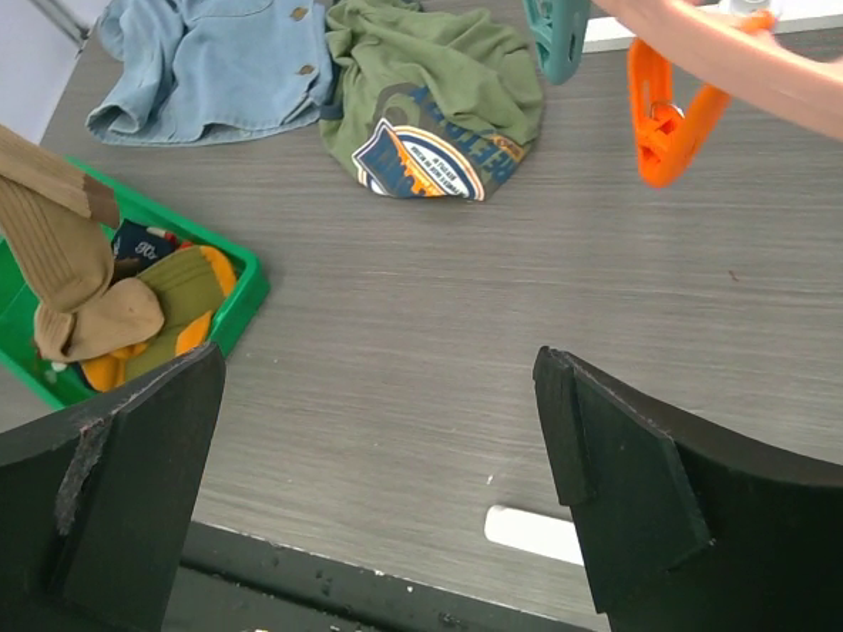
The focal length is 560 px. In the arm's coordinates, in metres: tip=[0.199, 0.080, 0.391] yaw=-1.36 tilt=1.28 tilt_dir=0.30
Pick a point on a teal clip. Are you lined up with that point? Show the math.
Teal clip: at (563, 13)
Going straight down, the gripper lands at: (517, 471)
Offset right in the picture ~ 0.062 m
Offset up in the picture ~ 0.126 m
Picture right, in the arm's axes = (cos(yaw), sin(yaw)) = (cos(-1.36), sin(-1.36)) = (0.209, -0.978)
Picture up, in the arm's axes = (-sin(yaw), cos(yaw)) = (0.978, 0.209)
Move = offset right * picture right + offset up * picture up = 0.062 * (0.209, -0.978) + 0.126 * (0.978, 0.209) = (0.136, -0.034) m
New position = tip + move = (0.199, 0.080) + (0.136, -0.034) = (0.335, 0.046) m
Length of the move = sqrt(0.136**2 + (-0.034)**2) = 0.140 m
Lined up (within 0.02 m)? 0.140 >= 0.02, so no
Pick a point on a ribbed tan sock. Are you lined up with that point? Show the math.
Ribbed tan sock: at (47, 205)
Going straight down, the gripper lands at: (517, 471)
Offset right in the picture ~ -0.343 m
Offset up in the picture ~ 0.197 m
Picture right, in the arm's axes = (cos(yaw), sin(yaw)) = (cos(-1.36), sin(-1.36)) = (0.209, -0.978)
Picture up, in the arm's axes = (-sin(yaw), cos(yaw)) = (0.978, 0.209)
Move = offset right * picture right + offset up * picture up = -0.343 * (0.209, -0.978) + 0.197 * (0.978, 0.209) = (0.121, 0.377) m
New position = tip + move = (0.199, 0.080) + (0.121, 0.377) = (0.320, 0.457) m
Length of the move = sqrt(0.121**2 + 0.377**2) = 0.396 m
Lined up (within 0.02 m)? 0.396 >= 0.02, so no
